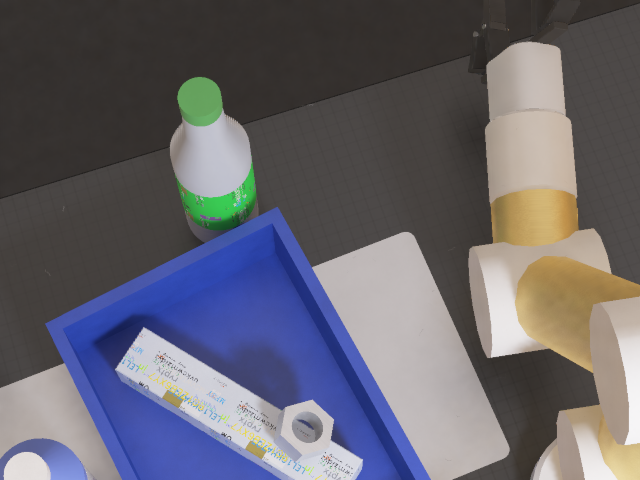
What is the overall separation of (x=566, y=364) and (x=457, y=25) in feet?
2.884

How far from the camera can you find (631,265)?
124.0 centimetres

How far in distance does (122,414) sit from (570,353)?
1.300 ft

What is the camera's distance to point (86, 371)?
3.947ft

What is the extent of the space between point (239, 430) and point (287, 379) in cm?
7.3

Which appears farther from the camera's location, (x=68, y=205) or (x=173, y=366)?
(x=68, y=205)

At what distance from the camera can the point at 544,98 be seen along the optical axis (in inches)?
44.13

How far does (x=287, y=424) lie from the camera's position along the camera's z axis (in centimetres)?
112.7

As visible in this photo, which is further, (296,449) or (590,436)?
(296,449)

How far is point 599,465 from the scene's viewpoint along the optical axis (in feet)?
3.222

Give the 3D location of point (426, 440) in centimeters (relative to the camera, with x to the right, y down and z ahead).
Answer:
(8.4, 15.8, 119.4)

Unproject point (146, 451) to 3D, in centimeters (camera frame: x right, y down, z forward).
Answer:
(-13.7, 16.7, 119.0)

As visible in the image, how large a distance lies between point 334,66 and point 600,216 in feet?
2.629

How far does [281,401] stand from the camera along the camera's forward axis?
3.945 ft

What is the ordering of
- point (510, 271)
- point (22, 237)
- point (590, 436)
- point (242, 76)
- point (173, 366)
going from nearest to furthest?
1. point (590, 436)
2. point (510, 271)
3. point (173, 366)
4. point (22, 237)
5. point (242, 76)

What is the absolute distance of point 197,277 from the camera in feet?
3.938

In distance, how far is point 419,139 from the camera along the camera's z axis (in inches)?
50.34
